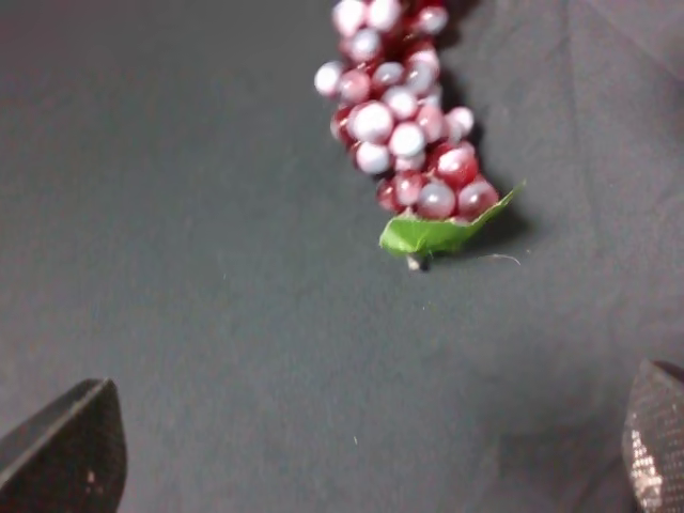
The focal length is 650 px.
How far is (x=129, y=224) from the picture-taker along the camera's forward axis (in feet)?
1.30

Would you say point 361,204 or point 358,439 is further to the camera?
point 361,204

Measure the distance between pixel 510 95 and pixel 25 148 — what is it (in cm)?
30.6

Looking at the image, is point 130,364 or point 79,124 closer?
point 130,364

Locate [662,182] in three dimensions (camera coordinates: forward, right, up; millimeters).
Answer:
(376, 184, 41)

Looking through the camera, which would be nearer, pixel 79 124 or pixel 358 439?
pixel 358 439

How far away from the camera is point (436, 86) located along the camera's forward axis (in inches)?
14.23

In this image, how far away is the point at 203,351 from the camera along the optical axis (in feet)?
1.21

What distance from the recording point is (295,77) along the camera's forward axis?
0.42m

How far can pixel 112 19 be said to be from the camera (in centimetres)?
44.0

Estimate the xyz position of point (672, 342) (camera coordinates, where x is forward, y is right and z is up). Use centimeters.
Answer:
(35.0, 17.7, -4.8)

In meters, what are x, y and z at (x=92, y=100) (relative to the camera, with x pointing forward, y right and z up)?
(0.422, -0.160, 0.098)

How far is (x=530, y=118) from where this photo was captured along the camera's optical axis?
0.39m

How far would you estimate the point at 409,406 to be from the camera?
35.1 cm

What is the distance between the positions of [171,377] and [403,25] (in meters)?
0.24

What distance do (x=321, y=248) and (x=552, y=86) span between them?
0.17m

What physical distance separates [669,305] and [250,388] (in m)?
0.23

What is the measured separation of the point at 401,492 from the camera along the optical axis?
0.34 metres

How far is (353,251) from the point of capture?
379 mm

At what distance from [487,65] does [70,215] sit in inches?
10.76

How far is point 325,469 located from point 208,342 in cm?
9.6
